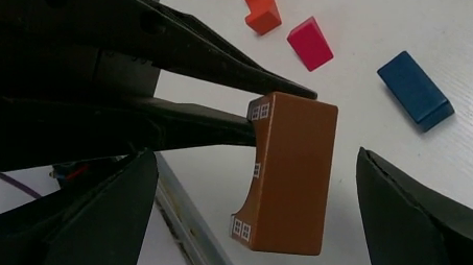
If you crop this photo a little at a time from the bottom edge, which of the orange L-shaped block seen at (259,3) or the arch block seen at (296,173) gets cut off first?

the arch block

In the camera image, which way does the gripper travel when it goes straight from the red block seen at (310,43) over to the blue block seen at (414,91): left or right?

right

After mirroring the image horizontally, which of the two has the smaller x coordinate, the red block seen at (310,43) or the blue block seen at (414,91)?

the blue block

